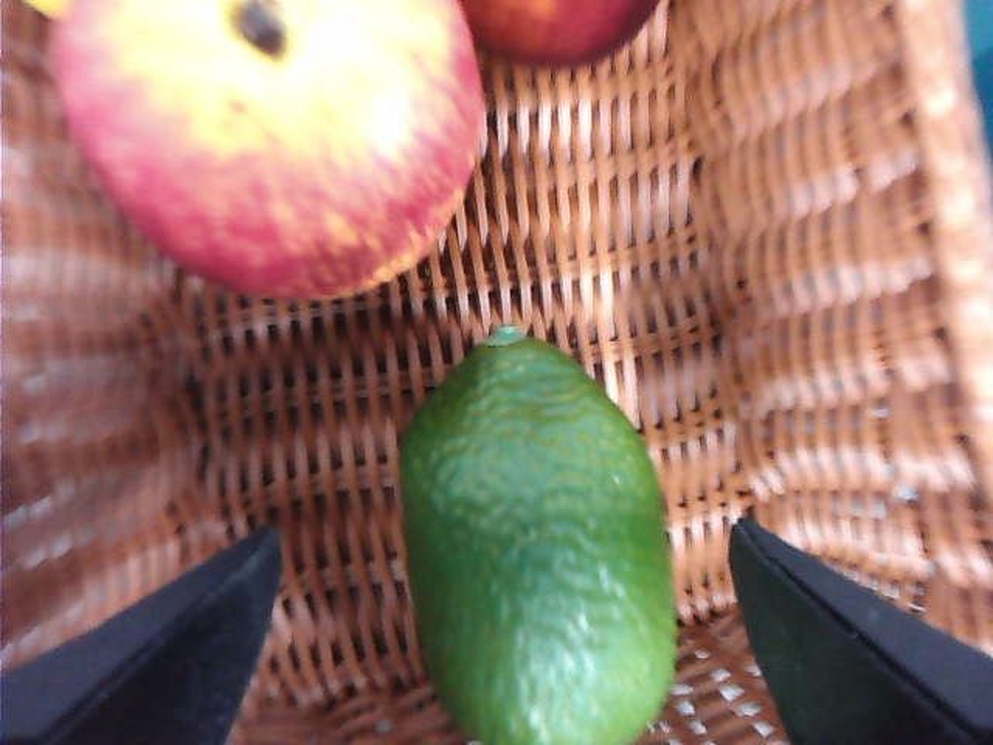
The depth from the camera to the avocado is 0.118 meters.
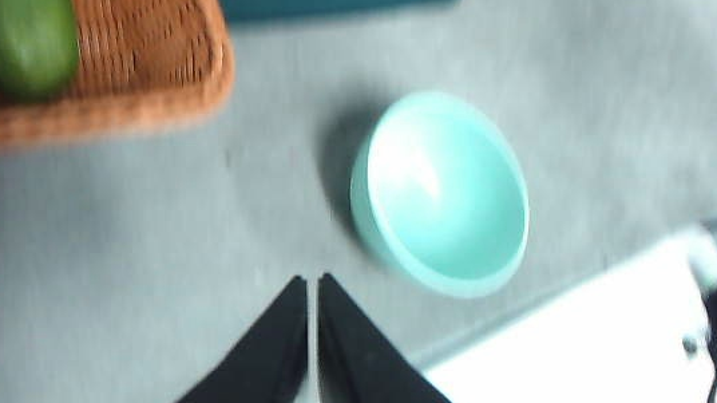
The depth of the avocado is 0.264 meters.
